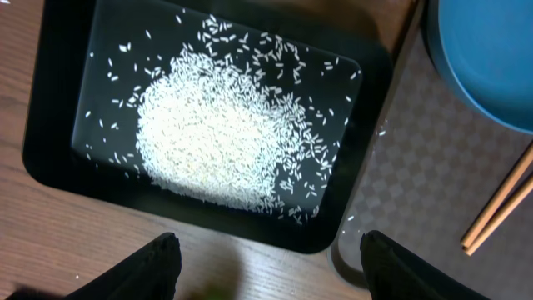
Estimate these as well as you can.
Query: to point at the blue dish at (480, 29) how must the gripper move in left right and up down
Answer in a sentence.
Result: Translate 19.4 cm right and 6.4 cm up.
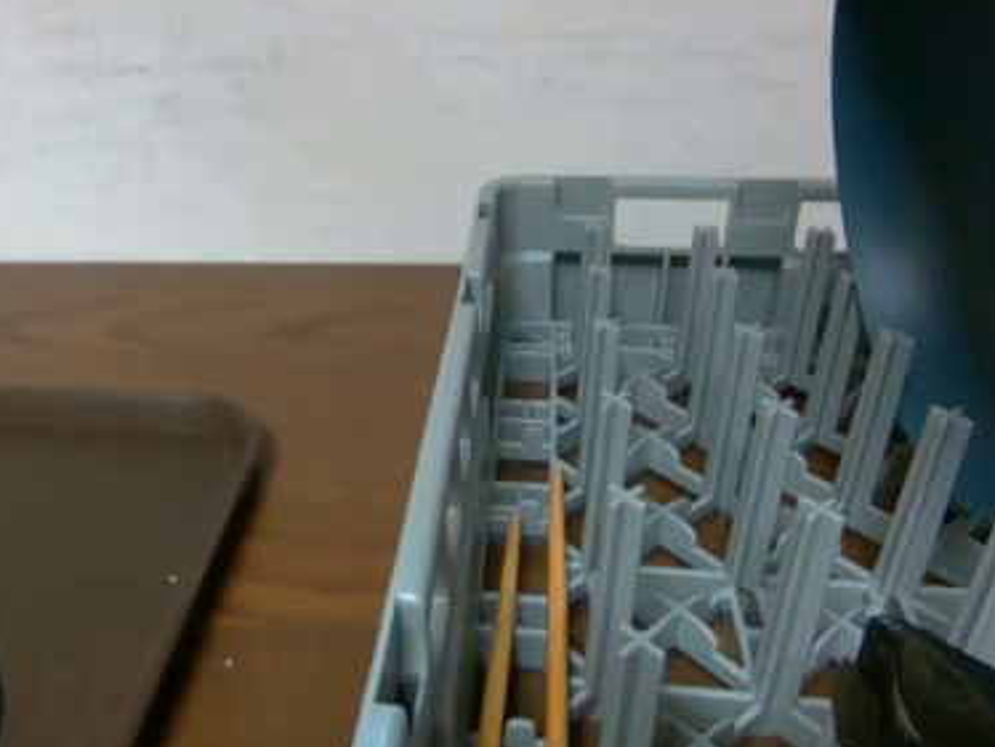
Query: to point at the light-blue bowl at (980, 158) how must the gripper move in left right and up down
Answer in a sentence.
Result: Translate 20.1 cm right and 1.8 cm up.
